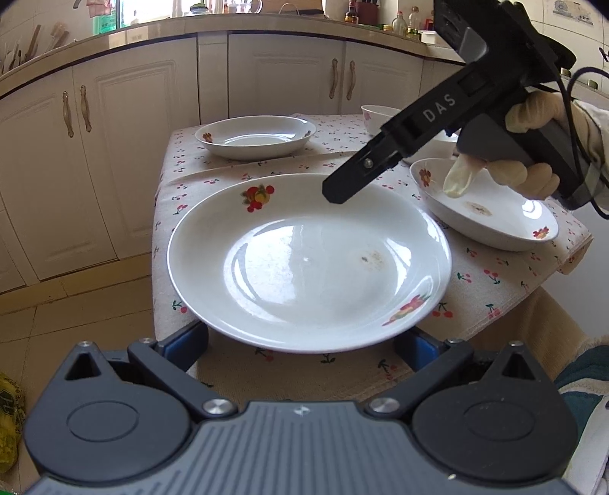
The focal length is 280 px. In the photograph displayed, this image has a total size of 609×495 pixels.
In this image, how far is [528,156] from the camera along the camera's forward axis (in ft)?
0.421

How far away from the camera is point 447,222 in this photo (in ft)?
0.762

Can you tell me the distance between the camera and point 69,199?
0.656m

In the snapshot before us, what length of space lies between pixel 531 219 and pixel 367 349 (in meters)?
0.269

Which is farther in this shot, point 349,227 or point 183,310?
point 349,227

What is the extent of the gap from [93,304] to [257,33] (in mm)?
1044

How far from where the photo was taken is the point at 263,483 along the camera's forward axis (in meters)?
0.038

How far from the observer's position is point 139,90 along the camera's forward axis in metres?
0.589

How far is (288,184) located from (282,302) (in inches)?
4.79

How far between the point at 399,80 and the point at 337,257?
1019mm

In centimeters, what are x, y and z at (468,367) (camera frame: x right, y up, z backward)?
(5.7, -3.8, -7.9)

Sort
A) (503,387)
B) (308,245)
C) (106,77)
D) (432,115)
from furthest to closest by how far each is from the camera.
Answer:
1. (106,77)
2. (308,245)
3. (432,115)
4. (503,387)

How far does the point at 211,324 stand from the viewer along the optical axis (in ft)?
0.370

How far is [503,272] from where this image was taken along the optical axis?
0.195 metres

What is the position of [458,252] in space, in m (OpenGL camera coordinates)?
(0.134, 0.003, -0.218)

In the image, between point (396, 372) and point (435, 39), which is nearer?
point (396, 372)

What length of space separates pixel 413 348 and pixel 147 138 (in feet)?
2.780

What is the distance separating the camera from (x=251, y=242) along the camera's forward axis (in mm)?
206

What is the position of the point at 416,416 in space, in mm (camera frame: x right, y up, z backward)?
(26, -36, -53)

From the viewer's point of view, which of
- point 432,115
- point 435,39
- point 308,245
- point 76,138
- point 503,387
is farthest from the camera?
point 435,39

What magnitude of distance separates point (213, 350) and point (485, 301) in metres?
0.182

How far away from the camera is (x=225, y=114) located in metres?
0.748

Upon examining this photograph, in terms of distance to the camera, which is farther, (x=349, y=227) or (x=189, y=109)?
(x=189, y=109)
